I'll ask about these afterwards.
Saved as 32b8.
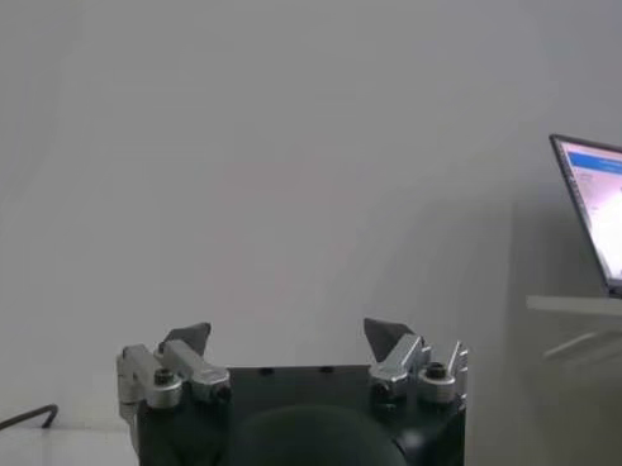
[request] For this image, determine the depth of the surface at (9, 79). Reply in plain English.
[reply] Maybe 485 mm.
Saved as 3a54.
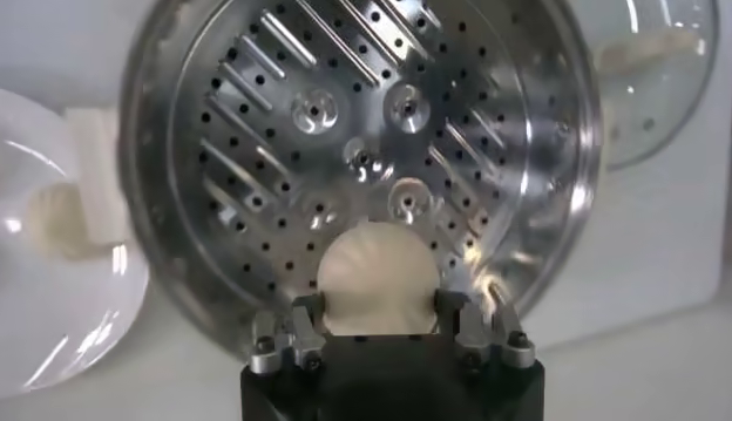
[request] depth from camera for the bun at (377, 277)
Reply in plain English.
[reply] Roughly 229 mm.
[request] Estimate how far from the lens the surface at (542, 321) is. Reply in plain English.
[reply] 547 mm or so.
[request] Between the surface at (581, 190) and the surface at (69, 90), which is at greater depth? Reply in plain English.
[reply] The surface at (69, 90) is further.
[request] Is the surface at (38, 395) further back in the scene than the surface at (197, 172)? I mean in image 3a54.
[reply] Yes
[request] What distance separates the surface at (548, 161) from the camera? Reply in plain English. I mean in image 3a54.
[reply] Approximately 289 mm.
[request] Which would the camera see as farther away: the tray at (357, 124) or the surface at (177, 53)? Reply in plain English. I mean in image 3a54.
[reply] Probably the tray at (357, 124).
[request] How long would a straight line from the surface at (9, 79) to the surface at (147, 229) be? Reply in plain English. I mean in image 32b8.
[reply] Best guess: 249 mm.
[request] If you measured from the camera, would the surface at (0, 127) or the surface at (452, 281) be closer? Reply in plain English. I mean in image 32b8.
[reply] Pretty sure it's the surface at (0, 127).
